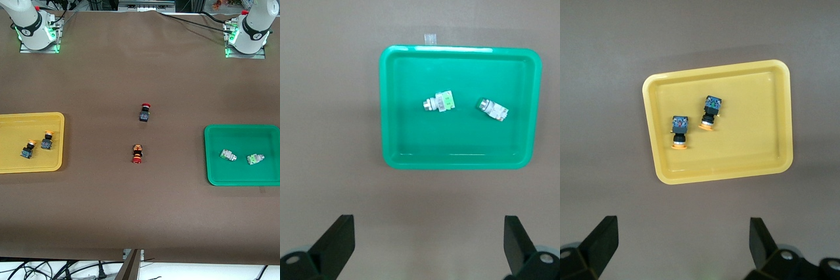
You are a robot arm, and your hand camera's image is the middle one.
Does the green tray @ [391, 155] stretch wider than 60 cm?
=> no
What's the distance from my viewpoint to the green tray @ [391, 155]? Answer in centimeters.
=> 55.6 cm
